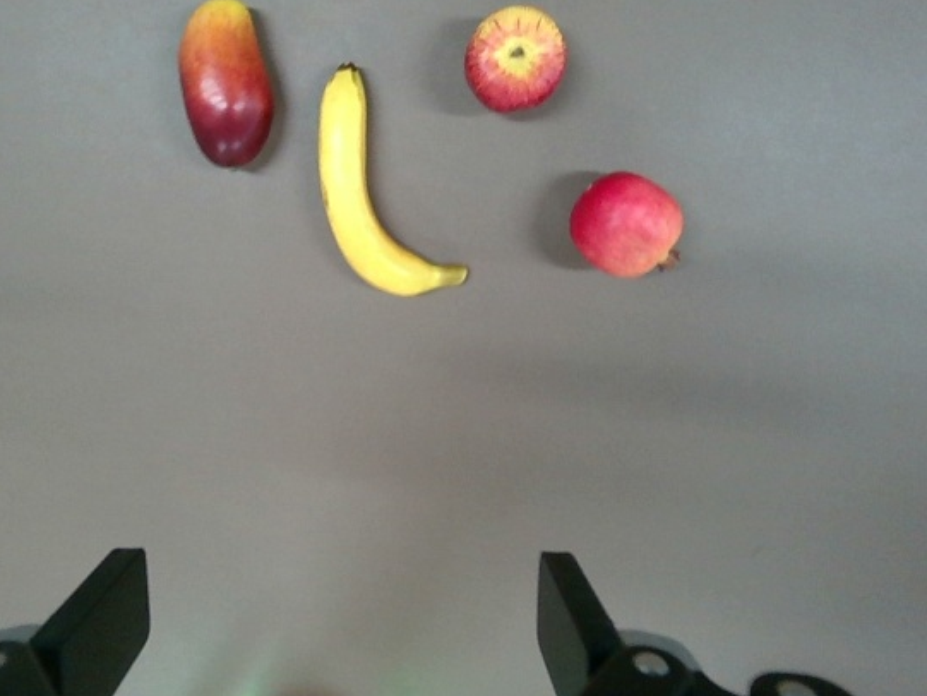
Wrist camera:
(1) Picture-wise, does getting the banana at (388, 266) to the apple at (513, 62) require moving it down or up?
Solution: Up.
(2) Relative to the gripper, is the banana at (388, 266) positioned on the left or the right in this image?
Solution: Right.
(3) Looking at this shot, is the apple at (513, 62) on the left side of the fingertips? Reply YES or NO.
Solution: NO.
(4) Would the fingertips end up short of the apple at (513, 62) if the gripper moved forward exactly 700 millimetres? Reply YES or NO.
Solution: NO.
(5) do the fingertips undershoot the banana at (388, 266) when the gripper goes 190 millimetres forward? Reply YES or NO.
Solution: YES.
